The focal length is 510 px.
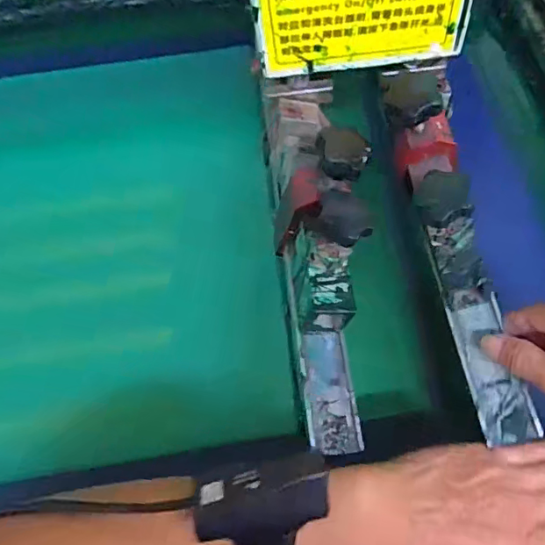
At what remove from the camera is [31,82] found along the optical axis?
0.797m

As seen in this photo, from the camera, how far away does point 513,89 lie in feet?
2.109

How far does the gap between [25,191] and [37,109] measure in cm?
12.6

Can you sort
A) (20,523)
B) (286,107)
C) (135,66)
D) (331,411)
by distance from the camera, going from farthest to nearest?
(135,66), (286,107), (331,411), (20,523)

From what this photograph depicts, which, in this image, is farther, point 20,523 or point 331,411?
point 331,411

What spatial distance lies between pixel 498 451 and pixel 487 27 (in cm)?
60.5

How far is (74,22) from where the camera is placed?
2.597ft

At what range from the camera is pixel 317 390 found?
349mm

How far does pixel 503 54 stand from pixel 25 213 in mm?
672

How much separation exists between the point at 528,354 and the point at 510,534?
110mm

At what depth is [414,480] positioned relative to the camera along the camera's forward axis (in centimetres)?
30.9

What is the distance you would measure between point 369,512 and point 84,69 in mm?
758

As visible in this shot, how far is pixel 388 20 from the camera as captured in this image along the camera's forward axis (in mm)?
314

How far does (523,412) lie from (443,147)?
197 millimetres

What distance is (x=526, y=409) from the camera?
320 mm

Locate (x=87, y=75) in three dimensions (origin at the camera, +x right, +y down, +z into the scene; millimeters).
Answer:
(-265, -289, 817)

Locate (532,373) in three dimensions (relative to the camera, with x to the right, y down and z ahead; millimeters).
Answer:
(162, 63, 297)

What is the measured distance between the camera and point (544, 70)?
0.621 meters

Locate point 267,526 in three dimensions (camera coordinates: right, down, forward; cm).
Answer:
(-0.1, 13.8, 27.2)

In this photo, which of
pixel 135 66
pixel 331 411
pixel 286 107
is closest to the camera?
pixel 331 411

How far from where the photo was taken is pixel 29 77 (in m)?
0.801
